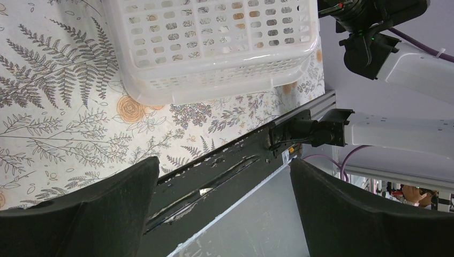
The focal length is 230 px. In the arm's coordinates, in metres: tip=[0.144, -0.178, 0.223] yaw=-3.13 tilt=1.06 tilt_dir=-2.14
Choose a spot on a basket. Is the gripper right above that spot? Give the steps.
Basket: pixel (204, 49)
Where the gripper would land: (111, 138)
Gap right in the picture ≈ 0.035 m
Gap up in the picture ≈ 0.092 m
Picture right, in the arm's axes = (cos(yaw), sin(yaw)) = (cos(-3.13), sin(-3.13)) = (-1.000, -0.012)
Picture up, in the arm's axes = (-sin(yaw), cos(yaw)) = (0.012, -1.000)
Move = gap right × picture right + gap up × picture up = 0.035 × (-1.000, -0.012) + 0.092 × (0.012, -1.000) = (-0.034, -0.092) m
New position = tip + move = (0.144, -0.178) + (-0.034, -0.092) = (0.110, -0.270) m
Length of the move = √((-0.034)² + (-0.092)²) = 0.098 m
Lined up (within 0.02 m)? 0.098 ≥ 0.02, so no
